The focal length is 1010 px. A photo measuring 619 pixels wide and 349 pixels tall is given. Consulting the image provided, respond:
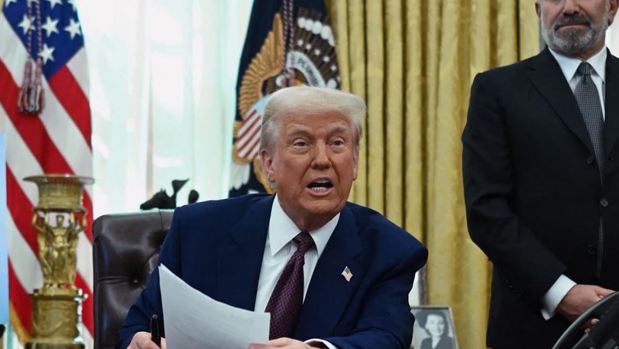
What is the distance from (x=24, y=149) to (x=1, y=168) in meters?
0.72

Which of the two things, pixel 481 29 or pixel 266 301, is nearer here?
pixel 266 301

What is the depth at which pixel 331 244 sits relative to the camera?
226cm

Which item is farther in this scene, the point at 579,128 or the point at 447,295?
the point at 447,295

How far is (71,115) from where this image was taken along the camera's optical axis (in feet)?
15.4

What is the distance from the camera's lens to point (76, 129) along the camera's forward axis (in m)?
4.69

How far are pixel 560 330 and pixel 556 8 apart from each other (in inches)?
36.2

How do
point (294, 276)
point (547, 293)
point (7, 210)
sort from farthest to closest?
point (7, 210) > point (547, 293) > point (294, 276)

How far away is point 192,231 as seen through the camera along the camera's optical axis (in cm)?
234

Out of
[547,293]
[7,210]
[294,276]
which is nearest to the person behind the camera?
[294,276]

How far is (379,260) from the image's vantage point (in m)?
2.25

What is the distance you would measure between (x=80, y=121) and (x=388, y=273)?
2781mm

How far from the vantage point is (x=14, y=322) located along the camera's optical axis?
451cm

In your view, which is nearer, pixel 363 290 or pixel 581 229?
pixel 363 290

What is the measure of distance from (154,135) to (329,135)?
8.69 ft

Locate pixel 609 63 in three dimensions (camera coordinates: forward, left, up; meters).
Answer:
(2.97, -0.88, 0.32)

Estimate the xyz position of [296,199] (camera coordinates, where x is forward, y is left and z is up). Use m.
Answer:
(2.27, 0.03, -0.06)

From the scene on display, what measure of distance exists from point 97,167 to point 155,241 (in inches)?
82.0

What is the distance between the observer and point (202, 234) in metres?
2.33

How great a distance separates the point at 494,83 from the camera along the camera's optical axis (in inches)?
116

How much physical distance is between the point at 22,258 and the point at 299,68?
1.56m

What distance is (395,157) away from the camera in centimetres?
481

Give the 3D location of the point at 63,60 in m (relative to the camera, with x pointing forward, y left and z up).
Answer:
(4.70, 1.15, 0.53)
